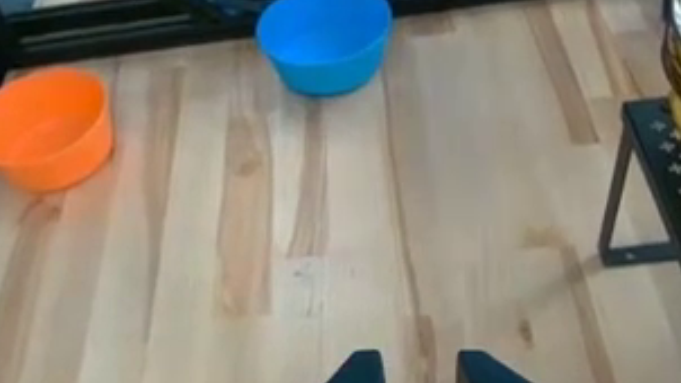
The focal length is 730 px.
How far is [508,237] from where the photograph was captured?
0.529 m

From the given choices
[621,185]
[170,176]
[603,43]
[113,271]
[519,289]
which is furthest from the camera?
[603,43]

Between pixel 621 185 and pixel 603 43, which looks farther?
pixel 603 43

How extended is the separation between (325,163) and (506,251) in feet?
0.552

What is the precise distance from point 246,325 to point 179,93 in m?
0.273

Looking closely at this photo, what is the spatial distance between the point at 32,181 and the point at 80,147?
50 millimetres

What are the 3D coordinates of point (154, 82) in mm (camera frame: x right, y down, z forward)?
(-174, -101, 712)

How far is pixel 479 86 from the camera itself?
2.116 ft

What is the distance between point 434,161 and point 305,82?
135mm

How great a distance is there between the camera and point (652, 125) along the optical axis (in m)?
0.398

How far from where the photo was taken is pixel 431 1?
2.351 feet

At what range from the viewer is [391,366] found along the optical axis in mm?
471

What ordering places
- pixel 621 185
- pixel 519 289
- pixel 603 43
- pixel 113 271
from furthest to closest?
pixel 603 43 → pixel 113 271 → pixel 519 289 → pixel 621 185

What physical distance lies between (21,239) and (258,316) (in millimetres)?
218

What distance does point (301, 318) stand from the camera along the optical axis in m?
0.506

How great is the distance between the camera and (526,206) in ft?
1.794

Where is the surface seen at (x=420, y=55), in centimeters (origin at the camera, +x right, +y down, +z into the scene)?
(7.4, -12.3, 68.5)

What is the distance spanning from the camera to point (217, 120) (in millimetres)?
661

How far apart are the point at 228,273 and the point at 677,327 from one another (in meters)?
0.312

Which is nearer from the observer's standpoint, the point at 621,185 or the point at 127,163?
the point at 621,185

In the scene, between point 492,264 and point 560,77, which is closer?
point 492,264

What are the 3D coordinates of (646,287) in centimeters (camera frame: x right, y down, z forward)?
(20.7, 6.5, 48.5)

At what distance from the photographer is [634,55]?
646mm
